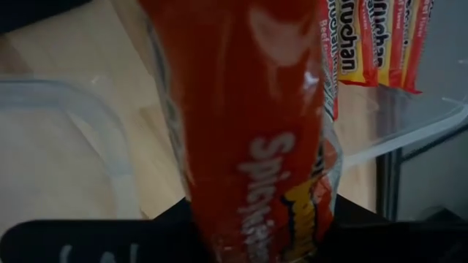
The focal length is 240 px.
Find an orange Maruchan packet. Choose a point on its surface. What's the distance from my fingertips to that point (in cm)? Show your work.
Where the fingertips would meet: at (257, 175), depth ≈ 11.0 cm
Orange Maruchan packet: at (356, 57), depth ≈ 20.0 cm
Ahead = object depth - fingertip depth = 20.0 - 11.0 = 9.0 cm
Right of the fingertips ≈ 9.3 cm
Down from the fingertips ≈ -8.4 cm
Straight-line distance = sqrt(ahead^2 + right^2 + down^2) = sqrt(9.0^2 + 9.3^2 + (-8.4)^2) = 15.4 cm
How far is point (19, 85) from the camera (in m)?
0.228
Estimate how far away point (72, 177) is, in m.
0.285
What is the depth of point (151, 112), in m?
0.278
